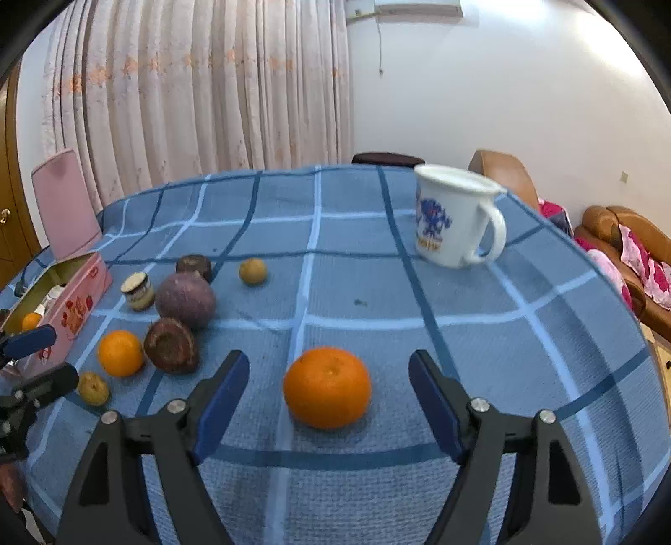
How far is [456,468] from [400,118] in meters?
2.596

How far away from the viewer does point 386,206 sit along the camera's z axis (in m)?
0.356

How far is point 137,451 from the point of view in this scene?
2.07 inches

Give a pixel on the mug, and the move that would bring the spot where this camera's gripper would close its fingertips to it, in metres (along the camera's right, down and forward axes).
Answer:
(455,220), offset (0.123, -0.101, 0.093)

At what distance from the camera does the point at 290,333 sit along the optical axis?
0.186 meters

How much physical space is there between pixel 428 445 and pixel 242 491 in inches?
4.03

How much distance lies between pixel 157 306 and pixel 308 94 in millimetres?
2124

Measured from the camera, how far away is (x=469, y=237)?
0.231 meters

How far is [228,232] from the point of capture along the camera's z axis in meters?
0.335

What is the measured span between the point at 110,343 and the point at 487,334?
0.949 feet

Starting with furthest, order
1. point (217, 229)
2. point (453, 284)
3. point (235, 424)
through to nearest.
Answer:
point (217, 229), point (453, 284), point (235, 424)

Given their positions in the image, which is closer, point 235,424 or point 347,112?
point 235,424

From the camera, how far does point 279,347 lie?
6.91 inches

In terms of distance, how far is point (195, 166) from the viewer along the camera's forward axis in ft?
3.651

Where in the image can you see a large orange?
(327, 388)

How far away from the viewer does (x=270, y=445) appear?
4.66 inches

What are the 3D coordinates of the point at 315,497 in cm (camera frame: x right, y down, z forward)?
(-0.6, 10.3, 9.4)

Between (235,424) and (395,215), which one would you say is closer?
(235,424)

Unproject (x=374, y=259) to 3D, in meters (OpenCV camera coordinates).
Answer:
(0.050, -0.029, 0.269)
